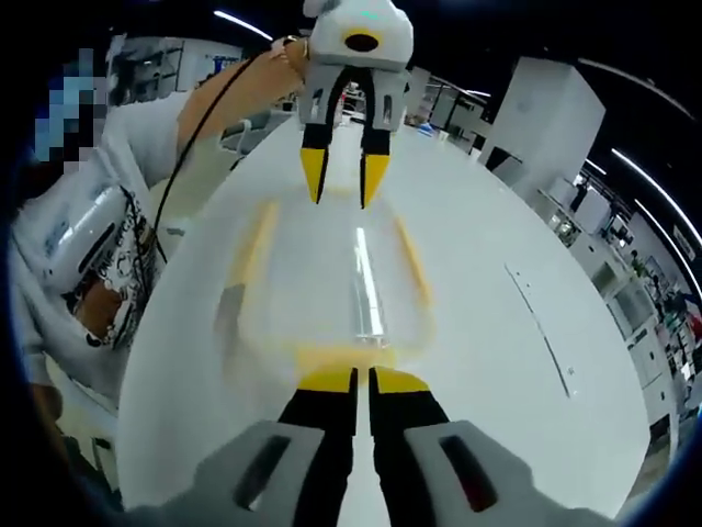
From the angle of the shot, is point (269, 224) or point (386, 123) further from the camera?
point (269, 224)

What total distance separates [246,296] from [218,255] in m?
0.079

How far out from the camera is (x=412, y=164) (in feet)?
2.402

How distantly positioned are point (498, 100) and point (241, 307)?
407.5 cm

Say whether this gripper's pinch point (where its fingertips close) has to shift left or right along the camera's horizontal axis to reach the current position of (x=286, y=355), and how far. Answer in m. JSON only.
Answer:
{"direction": "left", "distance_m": 0.083}

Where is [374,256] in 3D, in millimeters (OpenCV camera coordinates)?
(15, -15, 328)

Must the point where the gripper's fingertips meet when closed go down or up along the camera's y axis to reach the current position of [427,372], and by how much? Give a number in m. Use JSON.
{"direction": "down", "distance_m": 0.054}

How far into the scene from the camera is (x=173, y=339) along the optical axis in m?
0.162

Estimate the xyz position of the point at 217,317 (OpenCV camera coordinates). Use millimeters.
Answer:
(-148, 51, 198)

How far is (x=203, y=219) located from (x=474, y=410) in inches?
17.36

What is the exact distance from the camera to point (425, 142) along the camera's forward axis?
1.208 meters

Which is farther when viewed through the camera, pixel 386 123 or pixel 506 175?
pixel 506 175

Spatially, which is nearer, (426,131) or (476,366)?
(476,366)

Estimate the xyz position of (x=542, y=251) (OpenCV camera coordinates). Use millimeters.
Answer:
(551, -47, 561)

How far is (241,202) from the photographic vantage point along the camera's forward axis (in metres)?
0.340

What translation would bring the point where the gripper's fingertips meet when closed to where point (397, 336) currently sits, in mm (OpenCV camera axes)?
(25, 20, 115)

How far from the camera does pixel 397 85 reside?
150mm

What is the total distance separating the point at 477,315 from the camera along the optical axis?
0.296 meters

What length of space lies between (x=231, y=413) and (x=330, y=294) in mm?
165

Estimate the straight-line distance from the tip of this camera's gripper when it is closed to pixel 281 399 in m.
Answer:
0.105

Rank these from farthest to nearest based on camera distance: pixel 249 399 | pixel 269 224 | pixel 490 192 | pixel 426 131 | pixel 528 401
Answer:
pixel 426 131 → pixel 490 192 → pixel 269 224 → pixel 528 401 → pixel 249 399

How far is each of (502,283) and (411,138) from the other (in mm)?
1095

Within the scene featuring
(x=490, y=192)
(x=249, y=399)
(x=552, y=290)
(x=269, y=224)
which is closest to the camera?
(x=249, y=399)

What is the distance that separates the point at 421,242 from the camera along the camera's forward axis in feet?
1.275

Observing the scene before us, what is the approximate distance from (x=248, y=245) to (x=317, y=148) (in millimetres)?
172

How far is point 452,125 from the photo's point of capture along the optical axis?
4.987 metres

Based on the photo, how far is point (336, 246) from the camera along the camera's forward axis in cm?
32.2
